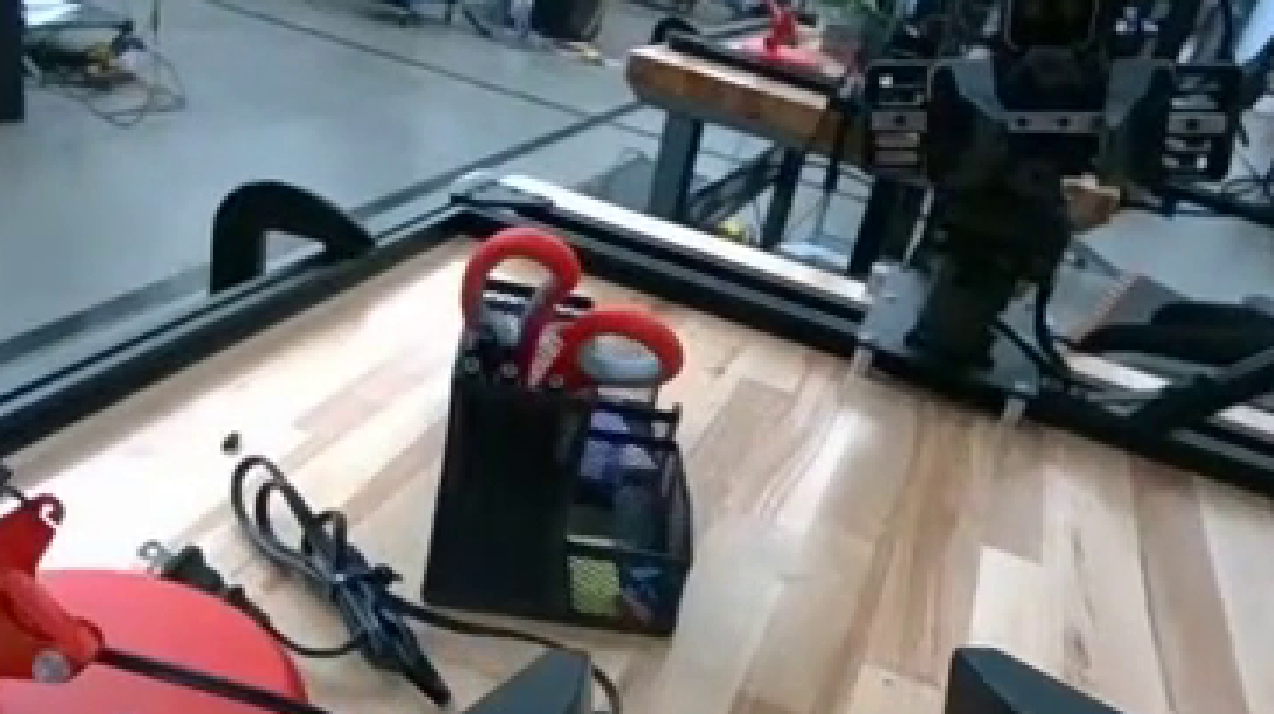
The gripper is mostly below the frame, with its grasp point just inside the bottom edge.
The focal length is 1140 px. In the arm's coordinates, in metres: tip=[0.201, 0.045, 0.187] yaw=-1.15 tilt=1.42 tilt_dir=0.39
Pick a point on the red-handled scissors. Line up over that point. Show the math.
Red-handled scissors: at (617, 348)
Where the gripper would land: below the image
Offset right in the image: about -0.018 m
Offset up in the image: about 0.294 m
Image right, in the arm's axes = (cos(yaw), sin(yaw)) = (cos(-1.15), sin(-1.15)) = (0.408, -0.913)
Image up, in the arm's axes = (-sin(yaw), cos(yaw)) = (0.913, 0.408)
Move = offset right * image right + offset up * image up = -0.018 * (0.408, -0.913) + 0.294 * (0.913, 0.408) = (0.261, 0.136) m
Target = tip + move = (0.201, 0.045) + (0.261, 0.136) = (0.462, 0.181) m
Length of the move = sqrt(0.261^2 + 0.136^2) = 0.294 m
Lined up before the move (within 0.02 m)? 0.294 >= 0.02, so no
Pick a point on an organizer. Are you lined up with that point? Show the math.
Organizer: at (561, 498)
Where the gripper would land: below the image
Offset right in the image: about -0.027 m
Offset up in the image: about 0.292 m
Image right, in the arm's axes = (cos(yaw), sin(yaw)) = (cos(-1.15), sin(-1.15)) = (0.408, -0.913)
Image up, in the arm's axes = (-sin(yaw), cos(yaw)) = (0.913, 0.408)
Move = offset right * image right + offset up * image up = -0.027 * (0.408, -0.913) + 0.292 * (0.913, 0.408) = (0.256, 0.144) m
Target = tip + move = (0.201, 0.045) + (0.256, 0.144) = (0.457, 0.189) m
Length of the move = sqrt(0.256^2 + 0.144^2) = 0.294 m
Lined up (within 0.02 m)? 0.294 >= 0.02, so no
